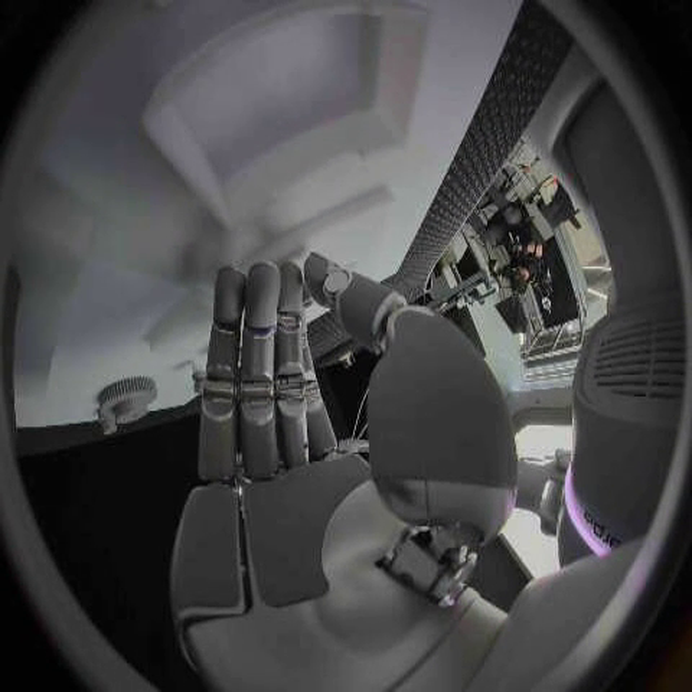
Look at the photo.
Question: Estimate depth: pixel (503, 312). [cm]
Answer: 247.5cm

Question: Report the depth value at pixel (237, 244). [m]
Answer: 0.083m

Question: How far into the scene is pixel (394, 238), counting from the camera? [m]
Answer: 0.166m

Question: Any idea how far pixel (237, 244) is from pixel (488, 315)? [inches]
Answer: 148.2in

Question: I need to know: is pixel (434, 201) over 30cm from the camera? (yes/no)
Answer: No

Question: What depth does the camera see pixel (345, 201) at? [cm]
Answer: 9.4cm

